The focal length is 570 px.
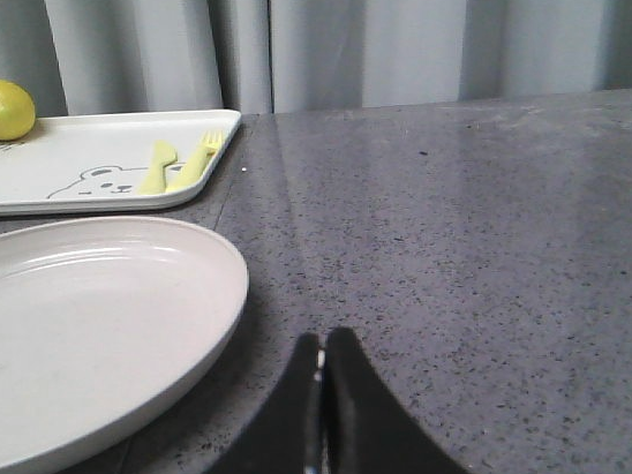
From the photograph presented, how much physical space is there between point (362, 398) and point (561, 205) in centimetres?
35.1

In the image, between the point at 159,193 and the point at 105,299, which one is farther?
the point at 159,193

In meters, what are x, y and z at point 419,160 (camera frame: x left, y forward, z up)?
(-0.091, 0.497, 0.067)

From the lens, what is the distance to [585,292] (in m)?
0.296

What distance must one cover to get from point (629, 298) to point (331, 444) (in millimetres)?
254

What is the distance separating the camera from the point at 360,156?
1.707 ft

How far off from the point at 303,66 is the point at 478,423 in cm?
53.6

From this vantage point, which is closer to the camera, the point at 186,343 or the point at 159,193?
the point at 186,343

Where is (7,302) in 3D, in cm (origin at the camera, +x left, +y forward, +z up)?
(17.0, 31.9, -3.6)

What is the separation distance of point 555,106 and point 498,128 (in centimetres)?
11.3

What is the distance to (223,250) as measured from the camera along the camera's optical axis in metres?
0.308

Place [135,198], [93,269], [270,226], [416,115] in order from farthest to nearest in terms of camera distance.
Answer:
[416,115]
[135,198]
[270,226]
[93,269]

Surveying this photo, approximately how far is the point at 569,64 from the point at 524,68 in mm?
51

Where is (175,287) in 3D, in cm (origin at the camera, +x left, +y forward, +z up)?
(7.8, 32.0, -2.8)

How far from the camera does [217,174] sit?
1.633 ft

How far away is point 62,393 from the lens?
0.250 metres

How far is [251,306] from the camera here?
306 millimetres

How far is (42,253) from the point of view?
0.344 m

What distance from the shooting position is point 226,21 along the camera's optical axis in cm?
66.0

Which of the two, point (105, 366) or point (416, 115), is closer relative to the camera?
point (105, 366)

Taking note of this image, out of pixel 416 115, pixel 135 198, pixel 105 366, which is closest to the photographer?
pixel 105 366

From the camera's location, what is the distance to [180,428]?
230 millimetres

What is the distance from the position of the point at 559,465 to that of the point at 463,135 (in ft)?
1.321
